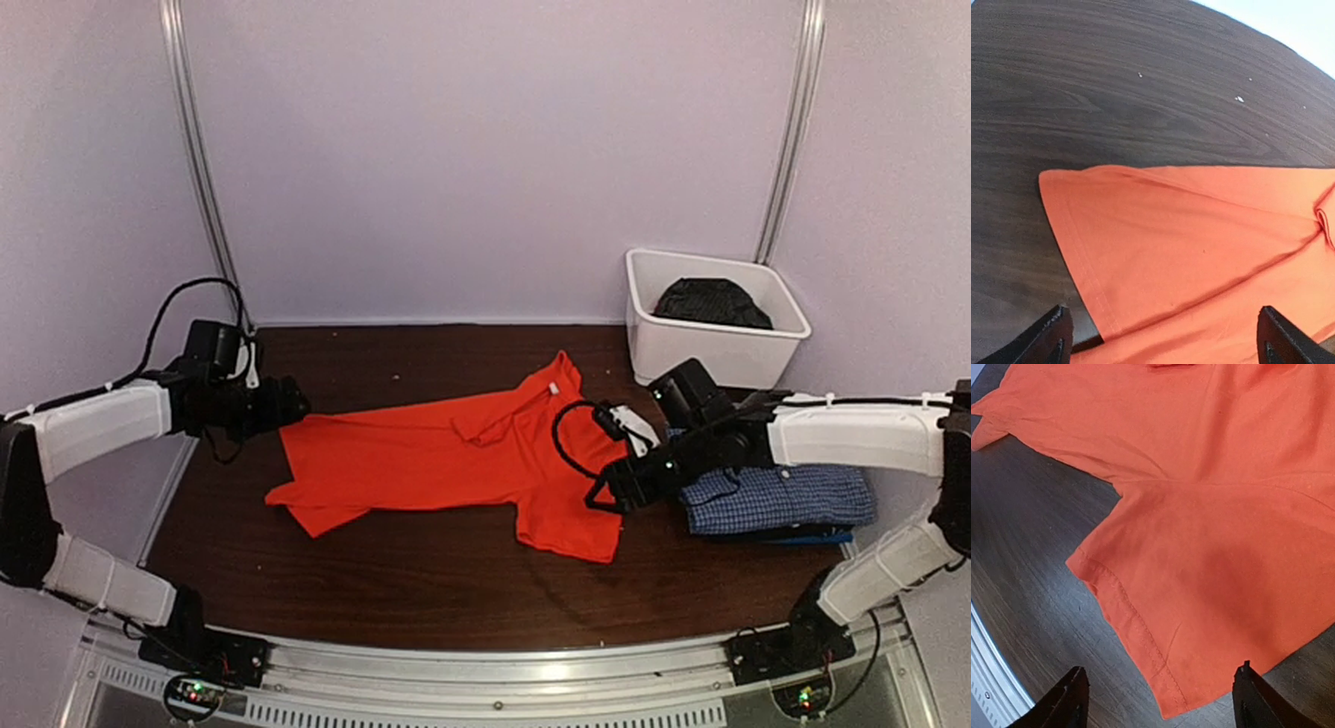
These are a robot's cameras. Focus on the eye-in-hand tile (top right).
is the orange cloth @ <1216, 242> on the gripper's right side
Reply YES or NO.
YES.
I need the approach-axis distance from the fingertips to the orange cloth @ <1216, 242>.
Approximately 0.130 m.
